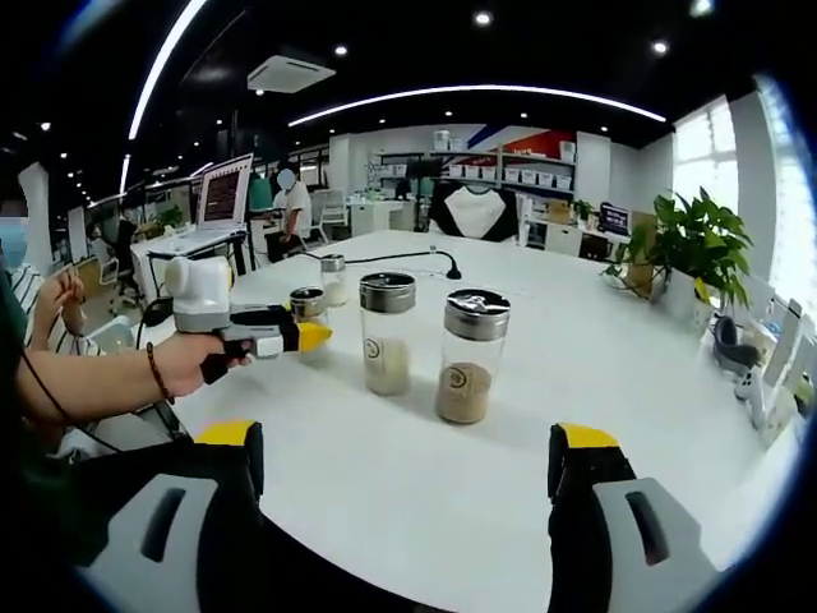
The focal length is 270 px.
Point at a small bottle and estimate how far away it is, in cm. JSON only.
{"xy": [478, 313], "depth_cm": 19.4}
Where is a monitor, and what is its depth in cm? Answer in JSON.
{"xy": [225, 181], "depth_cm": 68.7}
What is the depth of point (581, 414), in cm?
23.6
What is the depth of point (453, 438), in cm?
22.5
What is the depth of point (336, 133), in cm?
527.1
